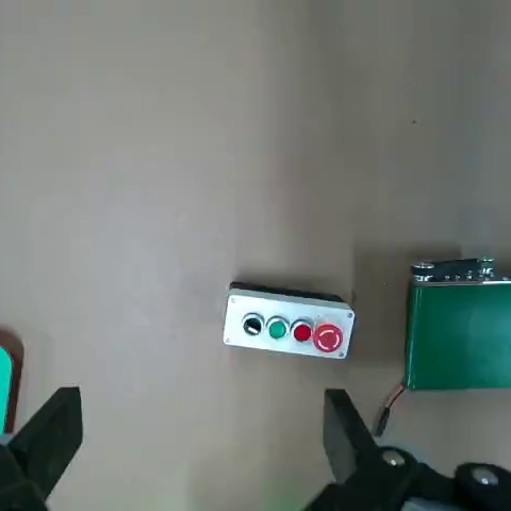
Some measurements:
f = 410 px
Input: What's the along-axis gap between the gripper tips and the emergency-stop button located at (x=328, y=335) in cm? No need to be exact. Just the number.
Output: 38
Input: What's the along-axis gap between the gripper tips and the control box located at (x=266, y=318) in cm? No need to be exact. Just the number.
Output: 39
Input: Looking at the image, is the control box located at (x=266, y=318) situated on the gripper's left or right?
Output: right
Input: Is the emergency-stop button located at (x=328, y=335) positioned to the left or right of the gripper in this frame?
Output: right
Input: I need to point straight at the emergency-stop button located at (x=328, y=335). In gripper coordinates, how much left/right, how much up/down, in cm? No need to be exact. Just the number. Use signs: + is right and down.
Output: (13, 9)
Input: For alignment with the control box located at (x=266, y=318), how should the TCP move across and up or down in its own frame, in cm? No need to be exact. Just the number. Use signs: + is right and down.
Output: (5, 8)
